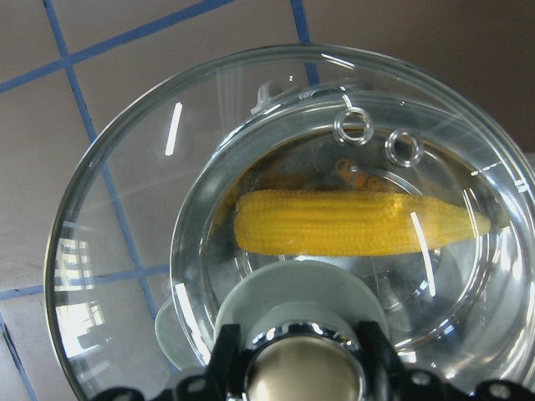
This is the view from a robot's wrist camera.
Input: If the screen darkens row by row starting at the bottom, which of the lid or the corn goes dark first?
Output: the corn
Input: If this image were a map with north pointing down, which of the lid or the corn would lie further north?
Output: the corn
